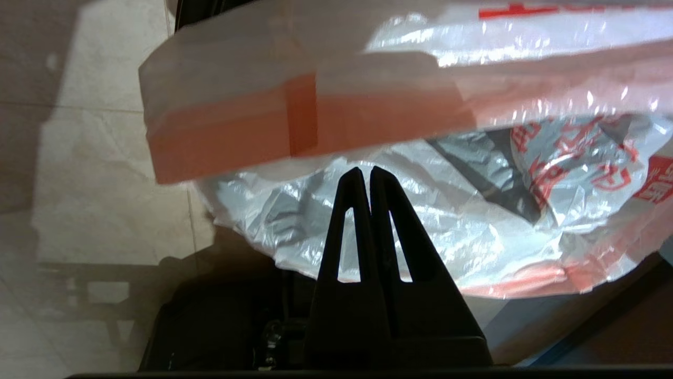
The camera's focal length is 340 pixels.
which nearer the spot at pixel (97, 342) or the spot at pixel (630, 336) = The spot at pixel (97, 342).
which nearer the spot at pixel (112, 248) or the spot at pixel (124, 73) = The spot at pixel (124, 73).
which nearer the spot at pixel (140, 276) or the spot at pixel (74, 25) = The spot at pixel (74, 25).
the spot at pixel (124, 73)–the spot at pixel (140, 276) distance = 38.9 cm.
